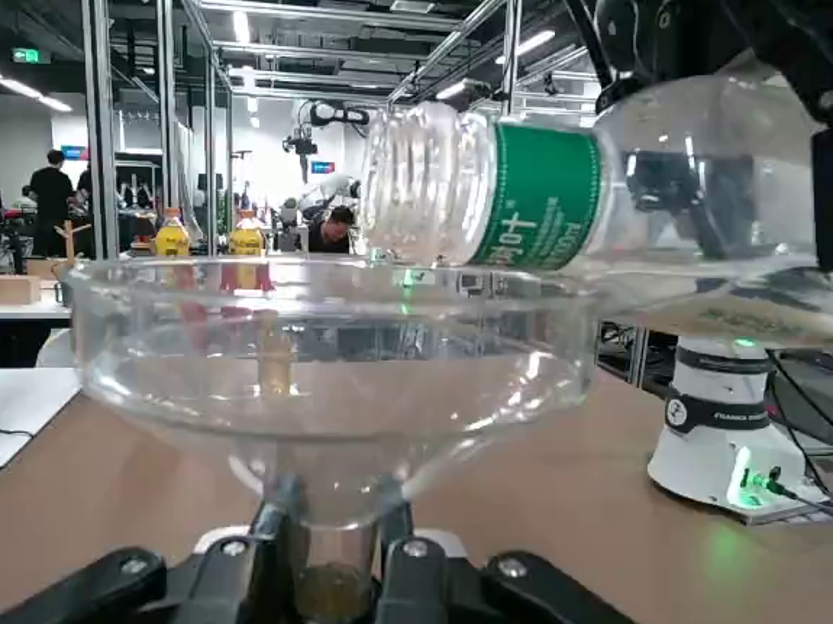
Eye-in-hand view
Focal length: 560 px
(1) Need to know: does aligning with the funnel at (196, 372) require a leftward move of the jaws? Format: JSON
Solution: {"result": true}
